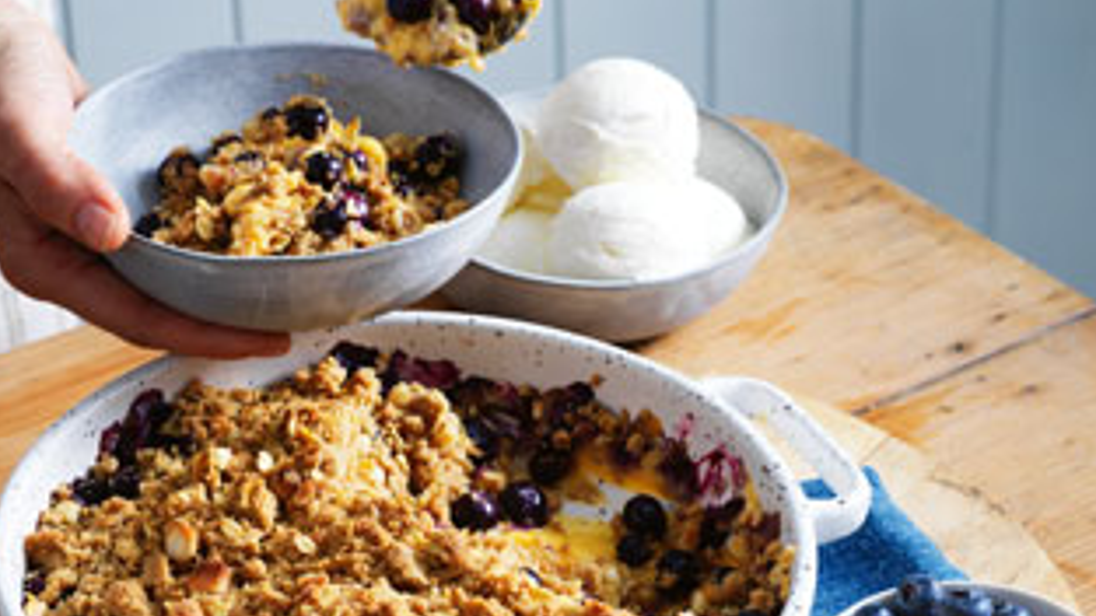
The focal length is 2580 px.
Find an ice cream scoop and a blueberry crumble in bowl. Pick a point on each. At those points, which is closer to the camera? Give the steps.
Ice cream scoop: at (618, 124), depth ~ 108.7 cm
Blueberry crumble in bowl: at (404, 600), depth ~ 83.5 cm
Depths: 83.5 < 108.7
Answer: blueberry crumble in bowl
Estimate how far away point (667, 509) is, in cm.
92.3
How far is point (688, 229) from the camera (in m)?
1.069
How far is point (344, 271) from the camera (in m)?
0.888
